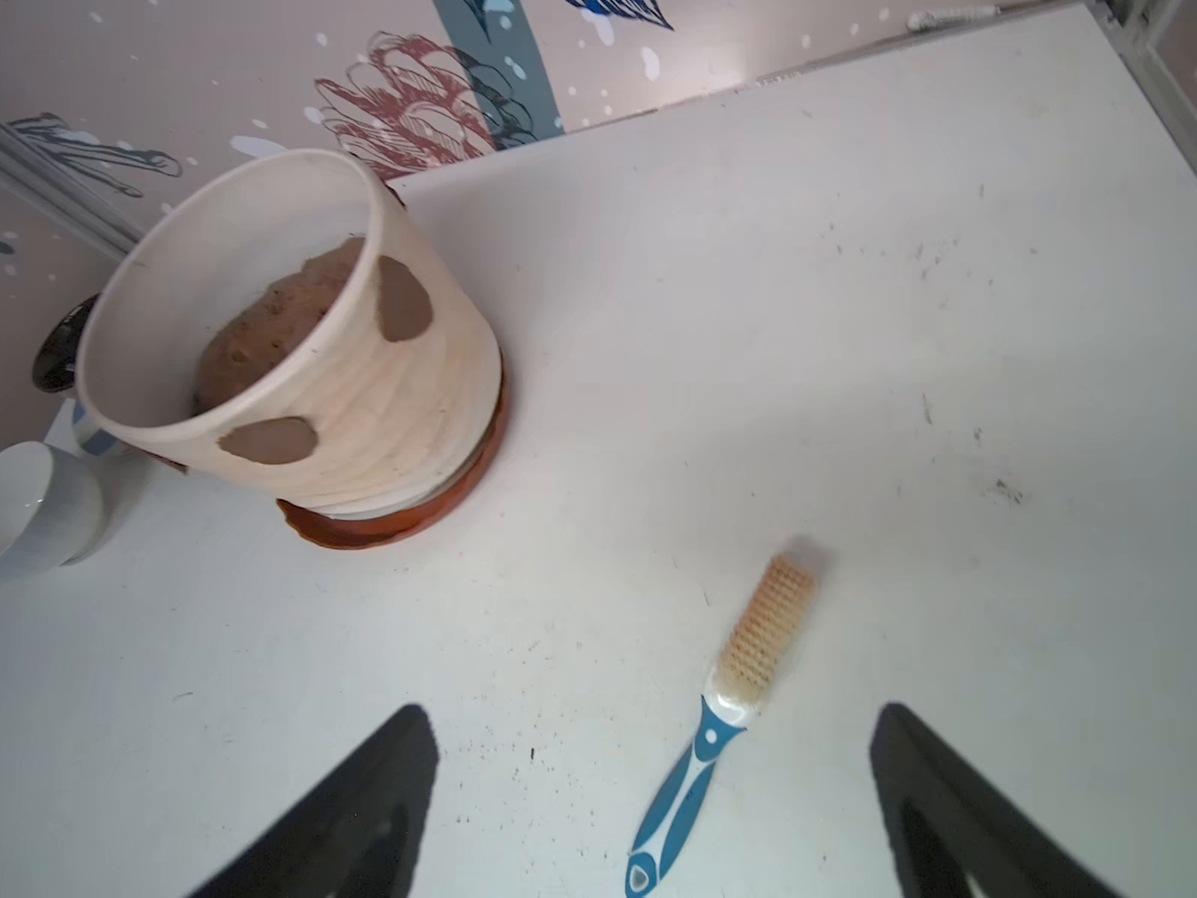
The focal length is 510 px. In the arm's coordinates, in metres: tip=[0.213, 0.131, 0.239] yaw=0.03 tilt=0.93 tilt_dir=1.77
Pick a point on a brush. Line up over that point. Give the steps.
Brush: at (740, 677)
Going straight down, the gripper lands at: (737, 714)
Gap right in the picture: about 0.005 m
Gap up in the picture: about 0.017 m
Picture right, in the arm's axes = (cos(yaw), sin(yaw)) = (cos(0.03), sin(0.03)) = (1.000, 0.030)
Picture up, in the arm's axes = (-sin(yaw), cos(yaw)) = (-0.030, 1.000)
Move = gap right * picture right + gap up * picture up = 0.005 * (1.000, 0.030) + 0.017 * (-0.030, 1.000) = (0.004, 0.017) m
Target = tip + move = (0.213, 0.131) + (0.004, 0.017) = (0.217, 0.148) m
Distance to move = sqrt(0.004^2 + 0.017^2) = 0.017 m
Lined up already (within 0.02 m)? 0.017 < 0.02, so yes
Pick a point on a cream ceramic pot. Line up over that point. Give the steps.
Cream ceramic pot: at (360, 424)
Going straight down, the gripper lands at: (737, 714)
Gap right in the picture: about -0.201 m
Gap up in the picture: about 0.139 m
Picture right, in the arm's axes = (cos(yaw), sin(yaw)) = (cos(0.03), sin(0.03)) = (1.000, 0.030)
Picture up, in the arm's axes = (-sin(yaw), cos(yaw)) = (-0.030, 1.000)
Move = gap right * picture right + gap up * picture up = -0.201 * (1.000, 0.030) + 0.139 * (-0.030, 1.000) = (-0.205, 0.133) m
Target = tip + move = (0.213, 0.131) + (-0.205, 0.133) = (0.008, 0.264) m
Distance to move = sqrt((-0.205)^2 + 0.133^2) = 0.244 m
Lined up already (within 0.02 m)? 0.244 >= 0.02, so no
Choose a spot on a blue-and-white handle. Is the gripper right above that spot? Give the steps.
Blue-and-white handle: at (671, 815)
Going straight down, the gripper lands at: (737, 714)
Gap right in the picture: about -0.040 m
Gap up in the picture: about -0.048 m
Picture right, in the arm's axes = (cos(yaw), sin(yaw)) = (cos(0.03), sin(0.03)) = (1.000, 0.030)
Picture up, in the arm's axes = (-sin(yaw), cos(yaw)) = (-0.030, 1.000)
Move = gap right * picture right + gap up * picture up = -0.040 * (1.000, 0.030) + (-0.048) * (-0.030, 1.000) = (-0.039, -0.049) m
Target = tip + move = (0.213, 0.131) + (-0.039, -0.049) = (0.174, 0.082) m
Distance to move = sqrt((-0.039)^2 + (-0.049)^2) = 0.063 m
Lined up (within 0.02 m)? 0.063 >= 0.02, so no
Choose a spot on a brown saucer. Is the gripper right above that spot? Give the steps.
Brown saucer: at (336, 534)
Going straight down, the gripper lands at: (737, 714)
Gap right in the picture: about -0.309 m
Gap up in the picture: about 0.115 m
Picture right, in the arm's axes = (cos(yaw), sin(yaw)) = (cos(0.03), sin(0.03)) = (1.000, 0.030)
Picture up, in the arm's axes = (-sin(yaw), cos(yaw)) = (-0.030, 1.000)
Move = gap right * picture right + gap up * picture up = -0.309 * (1.000, 0.030) + 0.115 * (-0.030, 1.000) = (-0.312, 0.106) m
Target = tip + move = (0.213, 0.131) + (-0.312, 0.106) = (-0.099, 0.237) m
Distance to move = sqrt((-0.312)^2 + 0.106^2) = 0.330 m
Lined up (within 0.02 m)? 0.330 >= 0.02, so no
